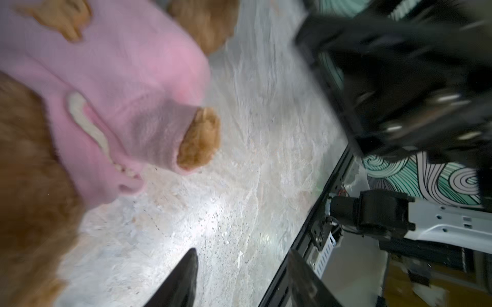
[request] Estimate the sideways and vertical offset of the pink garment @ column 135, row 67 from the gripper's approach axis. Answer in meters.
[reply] 0.071 meters left, 0.087 meters up
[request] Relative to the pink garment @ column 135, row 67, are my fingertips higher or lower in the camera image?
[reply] lower
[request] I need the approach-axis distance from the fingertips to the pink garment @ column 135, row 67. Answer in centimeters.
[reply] approx. 7.2 centimeters
